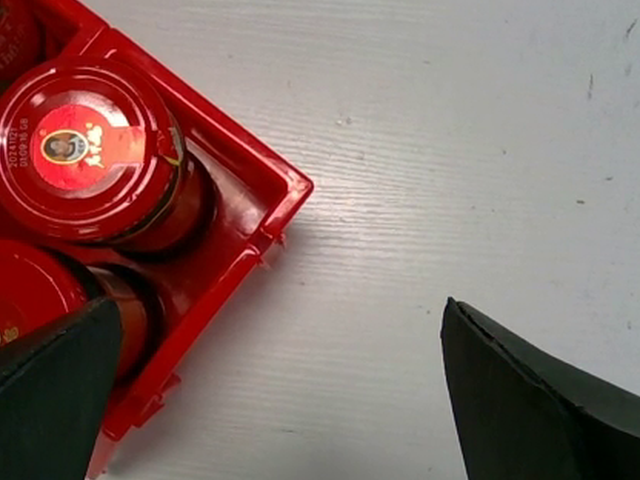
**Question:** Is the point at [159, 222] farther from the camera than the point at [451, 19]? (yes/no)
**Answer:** No

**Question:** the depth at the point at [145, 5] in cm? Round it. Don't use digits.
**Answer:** Thirty-six centimetres

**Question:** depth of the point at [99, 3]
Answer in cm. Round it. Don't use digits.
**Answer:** Thirty-six centimetres

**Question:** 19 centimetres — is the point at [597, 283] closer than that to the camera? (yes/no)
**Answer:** No

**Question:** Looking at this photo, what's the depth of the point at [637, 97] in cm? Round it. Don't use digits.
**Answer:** Thirty-six centimetres

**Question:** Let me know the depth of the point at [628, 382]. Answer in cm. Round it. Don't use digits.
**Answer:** Thirty-four centimetres

